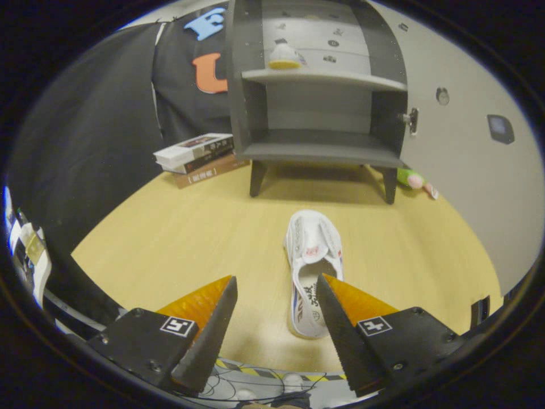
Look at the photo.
How far away from the viewer does the spot at pixel (125,162) sit? Measure in mm. A rough figure will do. Answer in JSON.
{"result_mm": 712}
Give the pixel coordinates of a wooden table. Answer in JSON.
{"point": [177, 239]}
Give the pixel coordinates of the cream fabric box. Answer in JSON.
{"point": null}
